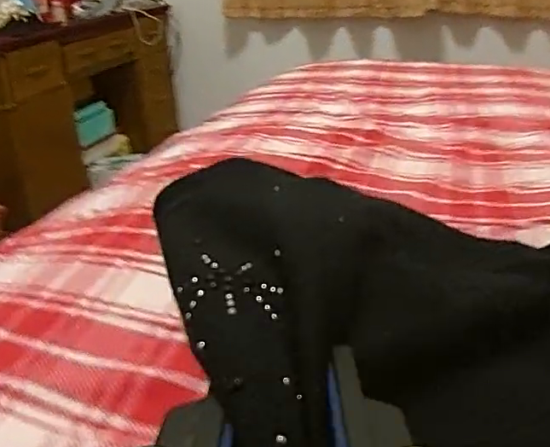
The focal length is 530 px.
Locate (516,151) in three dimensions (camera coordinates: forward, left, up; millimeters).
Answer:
(647, -324, 98)

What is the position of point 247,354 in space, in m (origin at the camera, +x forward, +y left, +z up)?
(0.118, 0.006, -0.030)

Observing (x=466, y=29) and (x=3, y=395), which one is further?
(x=466, y=29)

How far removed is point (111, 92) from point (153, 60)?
0.248m

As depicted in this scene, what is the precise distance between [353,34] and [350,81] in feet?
4.086

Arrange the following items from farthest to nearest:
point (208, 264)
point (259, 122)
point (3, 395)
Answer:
point (259, 122)
point (3, 395)
point (208, 264)

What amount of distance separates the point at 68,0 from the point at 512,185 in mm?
2203

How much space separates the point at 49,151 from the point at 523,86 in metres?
1.524

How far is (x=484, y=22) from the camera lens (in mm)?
2041

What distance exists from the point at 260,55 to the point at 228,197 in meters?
2.383

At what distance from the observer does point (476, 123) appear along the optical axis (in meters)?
0.777

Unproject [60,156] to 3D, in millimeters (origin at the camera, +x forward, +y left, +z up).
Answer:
(1790, 783, 245)

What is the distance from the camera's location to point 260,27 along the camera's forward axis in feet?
7.745

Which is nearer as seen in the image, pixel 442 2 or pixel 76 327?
pixel 76 327

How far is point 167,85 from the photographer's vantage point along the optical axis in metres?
2.455

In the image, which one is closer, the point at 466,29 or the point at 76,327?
the point at 76,327

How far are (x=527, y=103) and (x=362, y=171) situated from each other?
20.01 inches

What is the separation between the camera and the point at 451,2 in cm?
199.6

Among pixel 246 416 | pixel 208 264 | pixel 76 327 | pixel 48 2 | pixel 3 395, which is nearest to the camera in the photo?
pixel 246 416

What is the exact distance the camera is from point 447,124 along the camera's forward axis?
30.67 inches

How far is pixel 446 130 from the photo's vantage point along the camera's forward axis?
0.749m

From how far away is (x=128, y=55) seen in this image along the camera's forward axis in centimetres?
216.3

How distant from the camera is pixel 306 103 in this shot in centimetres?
93.1
